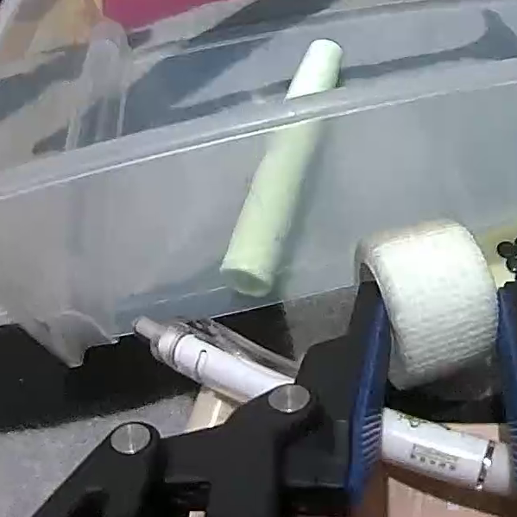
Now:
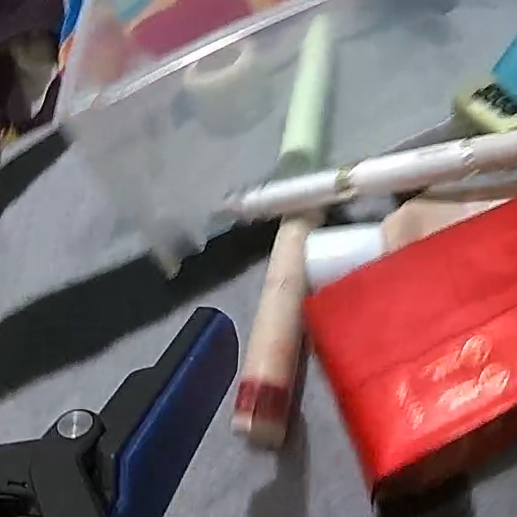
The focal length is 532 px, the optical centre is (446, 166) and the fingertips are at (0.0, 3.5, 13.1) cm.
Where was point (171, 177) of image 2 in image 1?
[90, 249]
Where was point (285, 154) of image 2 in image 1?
[227, 269]
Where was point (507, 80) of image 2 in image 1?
out of view
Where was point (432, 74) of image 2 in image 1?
[453, 178]
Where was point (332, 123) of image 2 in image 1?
[307, 210]
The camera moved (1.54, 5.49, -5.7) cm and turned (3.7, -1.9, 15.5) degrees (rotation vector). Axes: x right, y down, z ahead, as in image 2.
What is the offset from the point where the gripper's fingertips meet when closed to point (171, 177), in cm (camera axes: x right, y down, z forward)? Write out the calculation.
Same point in image 1: (90, 249)
Lens distortion: too large to triangulate
Depth by eye ≈ 16.0 cm
Right of the camera ≈ -9.1 cm
Down from the camera ≈ 0.4 cm
Offset = (right, down, depth) − fingertips = (-9.1, 0.4, 16.0) − (0.0, 3.5, 13.1) = (-9.1, -3.1, 2.9) cm
If I closed now, would that point be between the fingertips? no
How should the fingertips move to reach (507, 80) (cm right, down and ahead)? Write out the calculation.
Same point in image 1: out of view, so can't triangulate
Depth by eye ≈ 19.1 cm
Right of the camera = (x − centre x) × depth ÷ focal length = (507 − 446) × 19.1 ÷ 532 = 2.2 cm
Down from the camera = (y − centre y) × depth ÷ focal length = (80 − 166) × 19.1 ÷ 532 = -3.1 cm
Offset = (right, down, depth) − fingertips = (2.2, -3.1, 19.1) − (0.0, 3.5, 13.1) = (2.2, -6.6, 6.0) cm
If I closed now, would that point be between the fingertips? no
